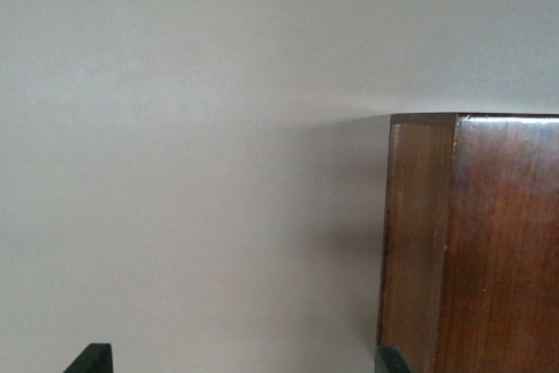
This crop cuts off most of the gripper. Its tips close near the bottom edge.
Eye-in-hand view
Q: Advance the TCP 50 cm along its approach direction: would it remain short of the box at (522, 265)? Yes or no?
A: no
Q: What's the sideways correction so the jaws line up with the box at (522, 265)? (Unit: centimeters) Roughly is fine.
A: From here, 23 cm right.
